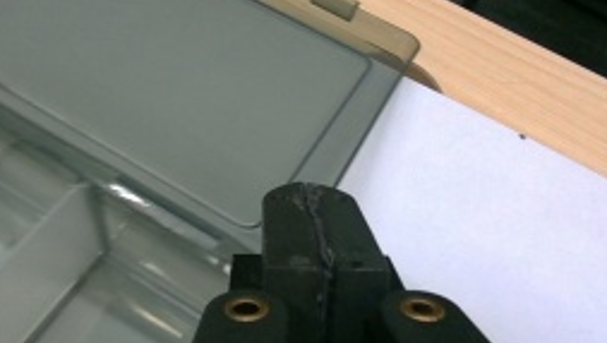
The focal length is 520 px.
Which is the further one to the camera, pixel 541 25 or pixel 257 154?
pixel 541 25

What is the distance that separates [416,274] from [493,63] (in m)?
0.15

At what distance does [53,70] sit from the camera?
0.19 m

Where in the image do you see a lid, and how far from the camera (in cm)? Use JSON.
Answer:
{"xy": [113, 63], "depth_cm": 19.6}

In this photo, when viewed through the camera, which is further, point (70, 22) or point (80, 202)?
point (70, 22)

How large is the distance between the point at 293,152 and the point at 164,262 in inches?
2.50

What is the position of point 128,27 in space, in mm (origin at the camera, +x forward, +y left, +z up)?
(208, 71, 58)

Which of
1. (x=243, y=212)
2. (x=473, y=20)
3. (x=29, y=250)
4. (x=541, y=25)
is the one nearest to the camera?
(x=29, y=250)

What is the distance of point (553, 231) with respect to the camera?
0.647 ft

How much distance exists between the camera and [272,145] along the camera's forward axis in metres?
0.19

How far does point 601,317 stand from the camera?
0.18 meters

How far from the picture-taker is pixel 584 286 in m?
0.19

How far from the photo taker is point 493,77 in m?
0.28

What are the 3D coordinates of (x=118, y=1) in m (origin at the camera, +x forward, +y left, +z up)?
(0.215, 0.077, 0.071)

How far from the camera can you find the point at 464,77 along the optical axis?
271mm

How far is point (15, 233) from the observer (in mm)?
151

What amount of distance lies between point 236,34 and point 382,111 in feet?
0.22

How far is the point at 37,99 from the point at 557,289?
193 mm
